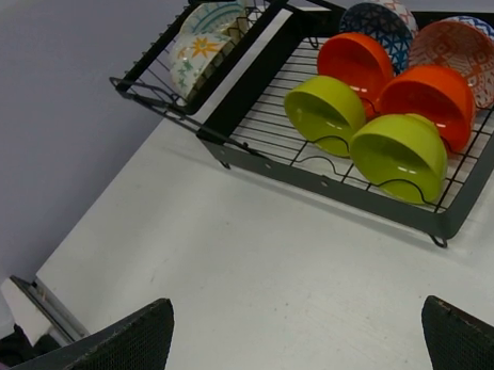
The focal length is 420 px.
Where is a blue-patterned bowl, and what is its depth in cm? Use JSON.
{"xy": [382, 19], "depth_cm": 52.4}
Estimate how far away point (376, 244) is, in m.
0.488
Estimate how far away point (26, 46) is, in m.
0.657
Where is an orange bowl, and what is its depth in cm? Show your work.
Position in the image: (434, 92)
Edge pixels: (394, 79), (473, 121)
Size in pixels = √((473 − 394)² + (121 − 79)²) = 89 px
True size ≈ 9.2 cm
Depth = focal length × true size / size in pixels = 420 × 9.2 / 89 = 43.4 cm
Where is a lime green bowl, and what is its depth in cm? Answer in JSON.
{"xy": [320, 124], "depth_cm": 55.9}
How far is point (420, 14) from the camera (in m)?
0.545
